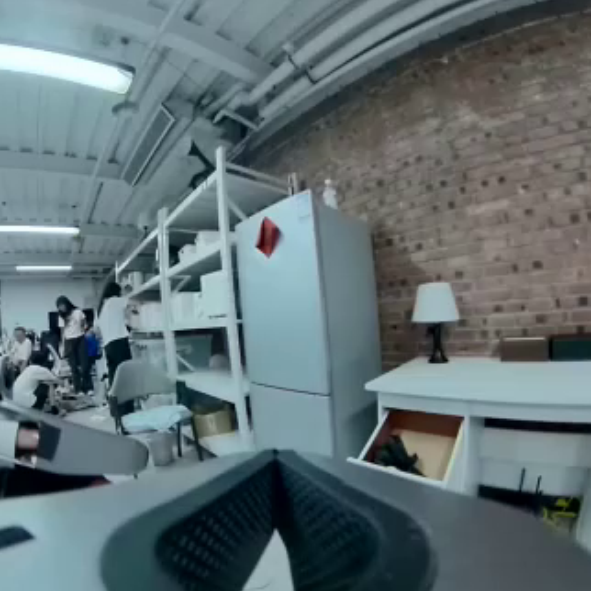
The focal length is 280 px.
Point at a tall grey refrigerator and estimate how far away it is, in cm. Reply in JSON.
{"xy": [309, 290], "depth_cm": 112.5}
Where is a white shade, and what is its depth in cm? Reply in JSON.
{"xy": [435, 298], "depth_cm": 113.6}
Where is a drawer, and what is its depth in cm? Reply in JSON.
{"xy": [432, 437], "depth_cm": 91.1}
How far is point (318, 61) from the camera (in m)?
1.439
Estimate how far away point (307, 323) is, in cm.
114.0
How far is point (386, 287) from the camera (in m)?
1.517
